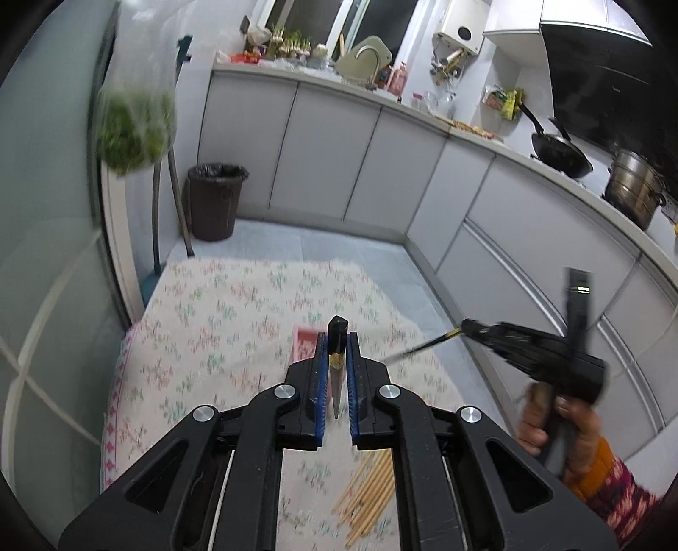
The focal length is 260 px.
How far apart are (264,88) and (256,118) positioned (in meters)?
0.149

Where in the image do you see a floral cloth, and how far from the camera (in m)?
(220, 322), 0.444 m

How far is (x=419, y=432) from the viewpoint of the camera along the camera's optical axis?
0.061m

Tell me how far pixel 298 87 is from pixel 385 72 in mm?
852

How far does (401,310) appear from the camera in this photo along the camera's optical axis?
1084 millimetres

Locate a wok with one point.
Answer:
(559, 153)

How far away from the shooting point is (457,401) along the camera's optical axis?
0.442 metres

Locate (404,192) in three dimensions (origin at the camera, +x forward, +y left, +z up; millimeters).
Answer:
(1359, -362, 467)

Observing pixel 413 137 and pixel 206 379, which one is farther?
pixel 413 137

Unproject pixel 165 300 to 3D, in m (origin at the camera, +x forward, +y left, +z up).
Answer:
(0.434, 0.346, -0.047)

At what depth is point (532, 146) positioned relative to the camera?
44.70 inches

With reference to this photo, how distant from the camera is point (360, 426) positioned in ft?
0.230

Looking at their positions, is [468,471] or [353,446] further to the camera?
[353,446]

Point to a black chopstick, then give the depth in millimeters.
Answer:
(337, 365), 123 millimeters

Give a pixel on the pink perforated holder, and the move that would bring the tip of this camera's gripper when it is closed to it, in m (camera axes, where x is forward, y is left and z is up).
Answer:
[306,343], offset (0.243, 0.048, -0.064)

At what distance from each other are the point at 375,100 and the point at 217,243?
984 millimetres

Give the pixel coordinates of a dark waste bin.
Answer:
(217, 201)

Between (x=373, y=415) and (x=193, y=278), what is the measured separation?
0.542 metres

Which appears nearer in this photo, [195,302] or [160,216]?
[195,302]

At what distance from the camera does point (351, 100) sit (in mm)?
1006

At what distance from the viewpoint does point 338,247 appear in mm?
1350

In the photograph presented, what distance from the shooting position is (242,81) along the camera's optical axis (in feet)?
2.796
